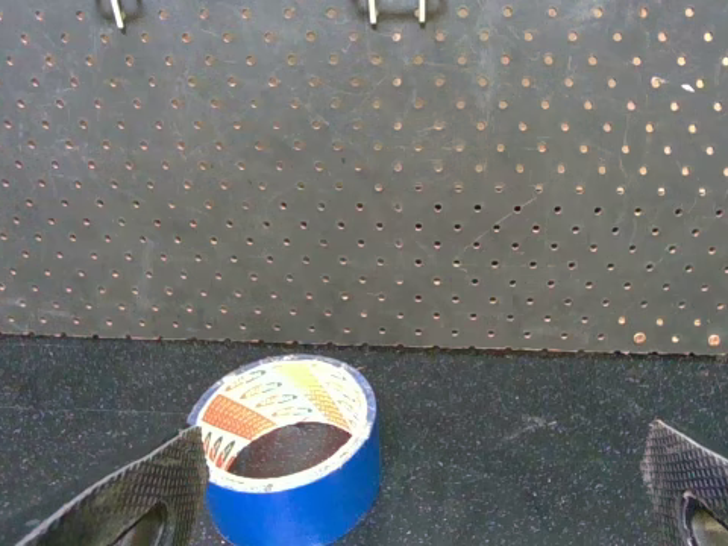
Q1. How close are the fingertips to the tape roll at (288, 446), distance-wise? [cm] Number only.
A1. 21.3

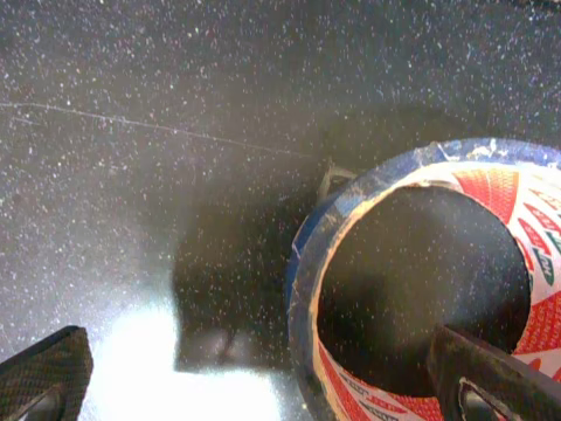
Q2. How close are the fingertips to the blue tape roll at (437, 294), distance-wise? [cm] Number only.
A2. 7.0

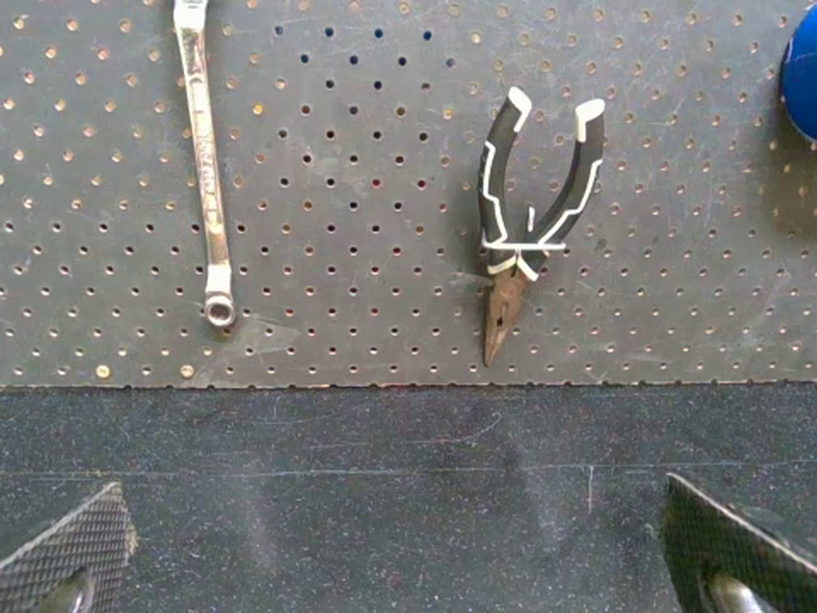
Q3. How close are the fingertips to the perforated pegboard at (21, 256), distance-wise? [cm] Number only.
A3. 31.1

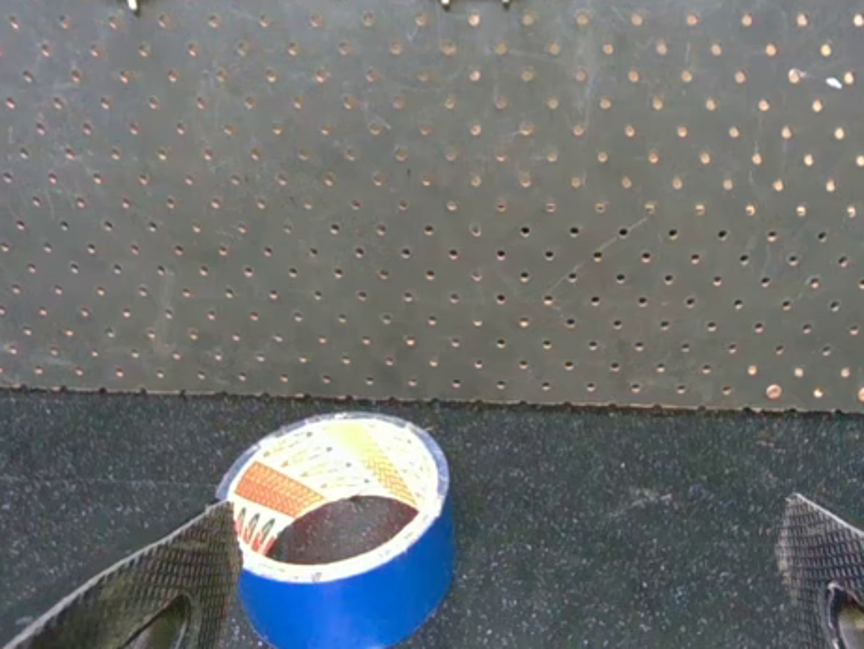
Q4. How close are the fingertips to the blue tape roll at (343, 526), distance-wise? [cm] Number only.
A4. 21.2

